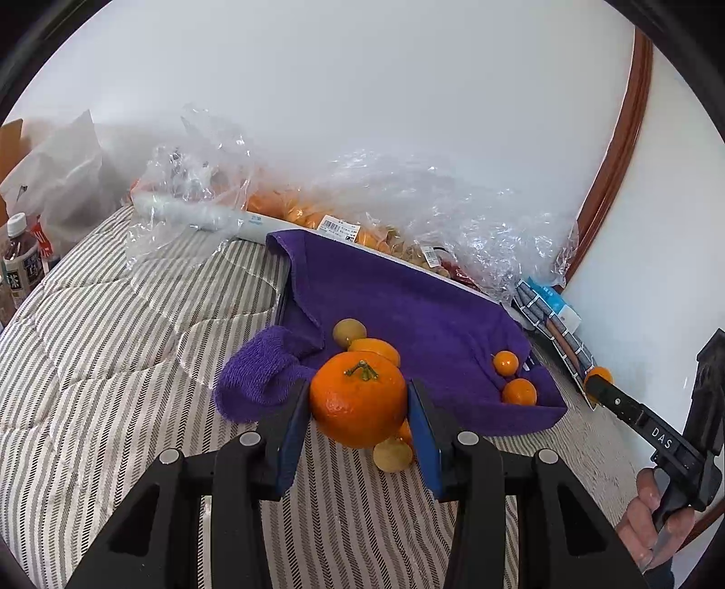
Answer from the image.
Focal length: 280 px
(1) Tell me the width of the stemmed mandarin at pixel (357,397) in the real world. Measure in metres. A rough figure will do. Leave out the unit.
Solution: 0.04
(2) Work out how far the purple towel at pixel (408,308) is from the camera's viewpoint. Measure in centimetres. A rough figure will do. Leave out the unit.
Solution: 33
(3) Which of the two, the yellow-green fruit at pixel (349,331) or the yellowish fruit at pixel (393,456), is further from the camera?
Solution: yellow-green fruit
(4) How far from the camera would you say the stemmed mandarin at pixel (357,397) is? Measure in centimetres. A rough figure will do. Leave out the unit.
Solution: 10
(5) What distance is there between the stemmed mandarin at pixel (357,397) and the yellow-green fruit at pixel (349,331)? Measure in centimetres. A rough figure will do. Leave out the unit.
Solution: 12
